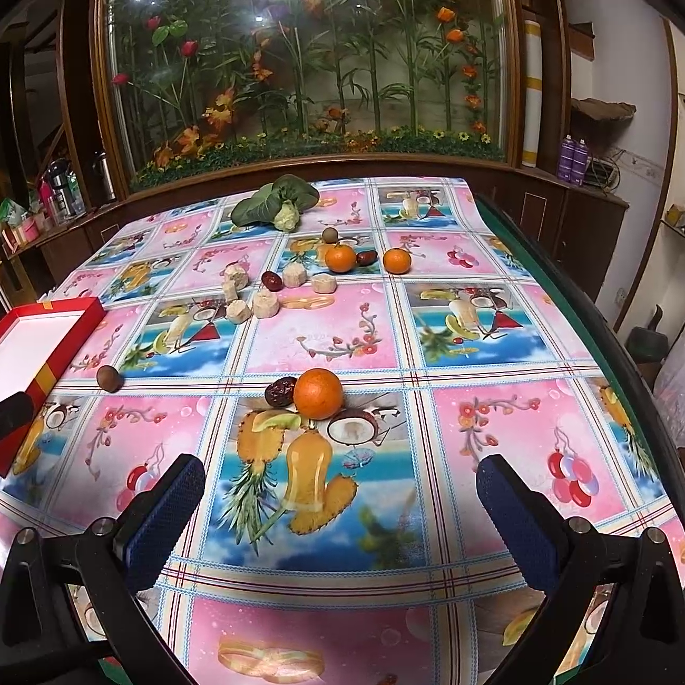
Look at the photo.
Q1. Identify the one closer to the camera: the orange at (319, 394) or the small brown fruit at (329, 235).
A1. The orange

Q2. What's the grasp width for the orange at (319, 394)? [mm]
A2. Roughly 33 millimetres

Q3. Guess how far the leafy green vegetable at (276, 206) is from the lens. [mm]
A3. Roughly 447 millimetres

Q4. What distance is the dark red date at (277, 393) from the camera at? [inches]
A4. Roughly 8.8 inches

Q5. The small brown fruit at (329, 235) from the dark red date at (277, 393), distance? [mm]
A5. Roughly 278 millimetres

